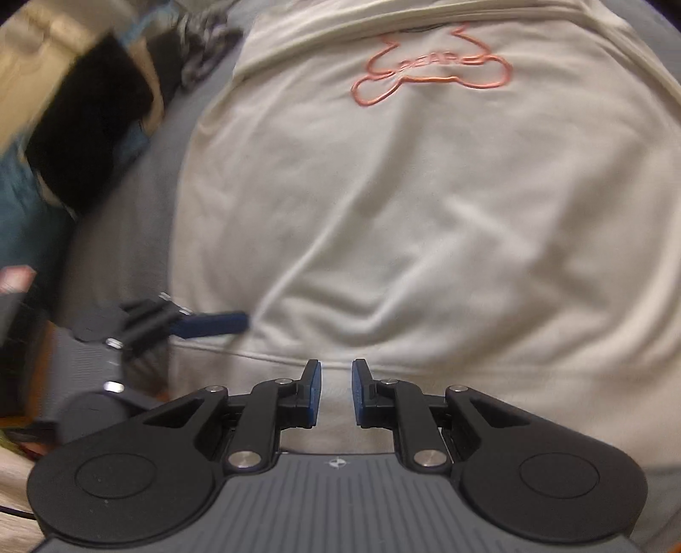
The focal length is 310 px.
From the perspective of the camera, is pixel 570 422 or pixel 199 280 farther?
pixel 199 280

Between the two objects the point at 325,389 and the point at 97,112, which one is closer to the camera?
the point at 325,389

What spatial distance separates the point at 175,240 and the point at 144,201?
0.14 metres

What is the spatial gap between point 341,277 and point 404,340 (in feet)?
0.18

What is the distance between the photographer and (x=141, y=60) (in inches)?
15.42

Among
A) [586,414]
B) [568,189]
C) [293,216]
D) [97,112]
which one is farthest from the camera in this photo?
[97,112]

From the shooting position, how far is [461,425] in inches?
2.84

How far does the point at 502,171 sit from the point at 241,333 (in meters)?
0.21

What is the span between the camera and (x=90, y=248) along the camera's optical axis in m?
0.43

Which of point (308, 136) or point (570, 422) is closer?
point (570, 422)

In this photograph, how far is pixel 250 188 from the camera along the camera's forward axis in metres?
0.25

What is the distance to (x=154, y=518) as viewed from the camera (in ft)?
0.12

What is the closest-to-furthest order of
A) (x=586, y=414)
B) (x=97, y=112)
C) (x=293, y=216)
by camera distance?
(x=586, y=414)
(x=293, y=216)
(x=97, y=112)

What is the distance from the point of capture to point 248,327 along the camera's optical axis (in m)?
0.22

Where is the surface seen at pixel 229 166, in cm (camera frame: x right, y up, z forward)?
(-10.0, 12.1, 27.2)

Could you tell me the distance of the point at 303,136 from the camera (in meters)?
0.24

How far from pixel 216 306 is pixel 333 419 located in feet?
0.43

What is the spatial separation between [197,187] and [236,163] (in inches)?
2.09

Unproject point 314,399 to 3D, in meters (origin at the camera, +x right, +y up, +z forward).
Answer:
(-0.007, -0.034, 0.100)

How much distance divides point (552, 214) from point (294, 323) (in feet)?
0.56

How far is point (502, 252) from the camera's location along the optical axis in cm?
14.9

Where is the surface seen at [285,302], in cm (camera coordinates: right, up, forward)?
(-3.3, -0.6, 20.9)

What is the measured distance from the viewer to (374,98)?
0.22 meters
